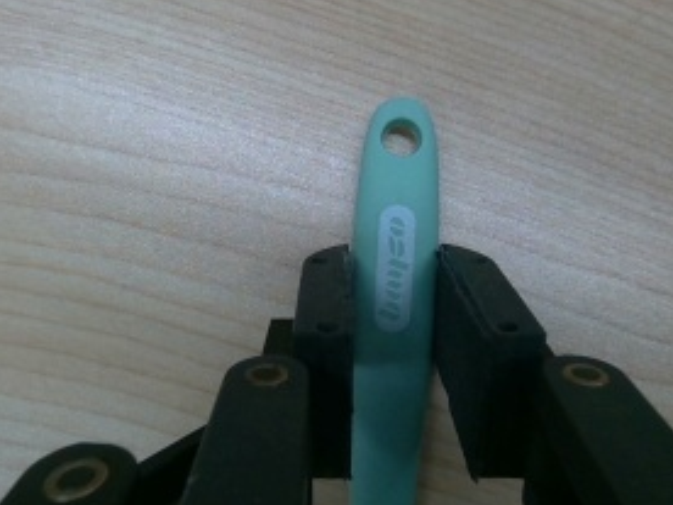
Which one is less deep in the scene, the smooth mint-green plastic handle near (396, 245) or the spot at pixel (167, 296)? the smooth mint-green plastic handle near (396, 245)
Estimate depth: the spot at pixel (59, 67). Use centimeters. 11.6cm
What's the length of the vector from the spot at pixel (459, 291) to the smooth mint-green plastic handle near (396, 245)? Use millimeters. 14mm
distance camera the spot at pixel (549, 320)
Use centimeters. 11.1cm
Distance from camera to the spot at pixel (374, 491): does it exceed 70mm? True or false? true
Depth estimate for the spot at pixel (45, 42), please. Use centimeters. 11.7cm
